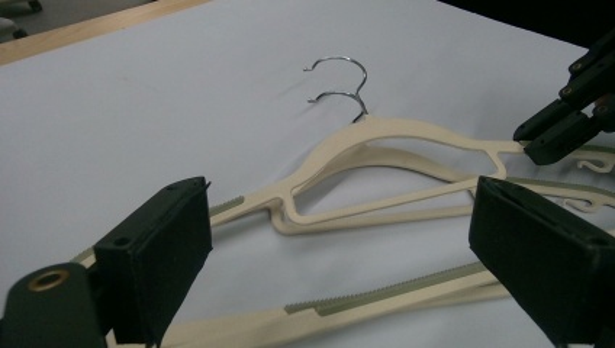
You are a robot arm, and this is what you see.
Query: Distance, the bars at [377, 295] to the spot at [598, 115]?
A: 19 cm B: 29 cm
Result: A
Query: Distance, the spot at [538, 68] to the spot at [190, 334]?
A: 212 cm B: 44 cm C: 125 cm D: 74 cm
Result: B
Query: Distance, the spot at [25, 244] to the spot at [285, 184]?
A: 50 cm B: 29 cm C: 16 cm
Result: C
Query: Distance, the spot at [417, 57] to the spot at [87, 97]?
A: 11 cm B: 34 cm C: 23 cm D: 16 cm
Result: B
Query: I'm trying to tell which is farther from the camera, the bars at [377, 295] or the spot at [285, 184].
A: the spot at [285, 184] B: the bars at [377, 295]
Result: A
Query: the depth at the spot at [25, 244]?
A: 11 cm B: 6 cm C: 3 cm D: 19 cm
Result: D
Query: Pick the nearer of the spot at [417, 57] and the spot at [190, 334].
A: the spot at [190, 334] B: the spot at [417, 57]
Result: A
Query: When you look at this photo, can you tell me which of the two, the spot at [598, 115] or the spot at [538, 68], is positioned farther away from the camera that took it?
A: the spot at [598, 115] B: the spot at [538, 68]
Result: B
